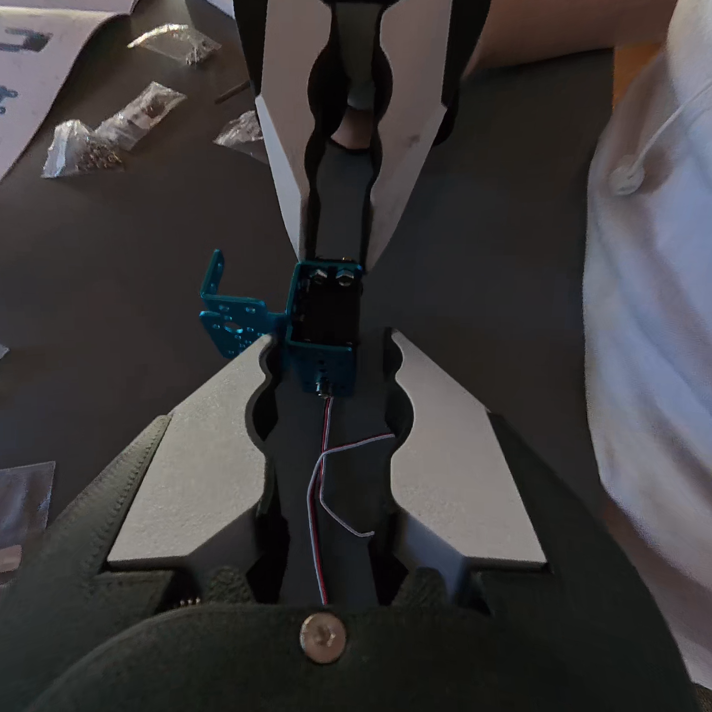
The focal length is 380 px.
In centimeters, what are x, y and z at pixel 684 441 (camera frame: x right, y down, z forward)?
(11.0, 2.9, 13.6)

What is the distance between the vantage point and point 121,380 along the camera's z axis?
191mm

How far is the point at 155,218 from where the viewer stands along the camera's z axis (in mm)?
237

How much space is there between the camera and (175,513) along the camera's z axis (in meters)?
0.068

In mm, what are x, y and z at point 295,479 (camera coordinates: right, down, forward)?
(-28, 55, 168)

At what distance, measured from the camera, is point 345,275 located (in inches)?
5.68

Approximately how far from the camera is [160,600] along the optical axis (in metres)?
0.055

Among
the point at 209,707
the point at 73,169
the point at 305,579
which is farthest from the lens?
the point at 73,169

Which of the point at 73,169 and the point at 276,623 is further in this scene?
the point at 73,169

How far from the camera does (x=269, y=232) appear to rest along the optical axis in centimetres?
22.8

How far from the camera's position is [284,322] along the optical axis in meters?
0.146

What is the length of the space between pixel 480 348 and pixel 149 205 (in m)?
0.220

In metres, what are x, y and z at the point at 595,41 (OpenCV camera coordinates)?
(0.156, -0.207, 0.271)

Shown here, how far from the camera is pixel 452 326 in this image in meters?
0.197

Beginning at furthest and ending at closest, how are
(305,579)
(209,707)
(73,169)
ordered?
(73,169)
(305,579)
(209,707)

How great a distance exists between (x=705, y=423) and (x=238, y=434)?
0.480 ft

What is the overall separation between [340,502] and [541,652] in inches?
4.77

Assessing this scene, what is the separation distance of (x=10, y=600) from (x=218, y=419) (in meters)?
0.046

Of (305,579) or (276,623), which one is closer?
(276,623)

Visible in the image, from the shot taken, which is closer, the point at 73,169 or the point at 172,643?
the point at 172,643

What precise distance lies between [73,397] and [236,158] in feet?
0.587

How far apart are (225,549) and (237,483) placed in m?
0.013

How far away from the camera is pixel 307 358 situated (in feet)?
0.470
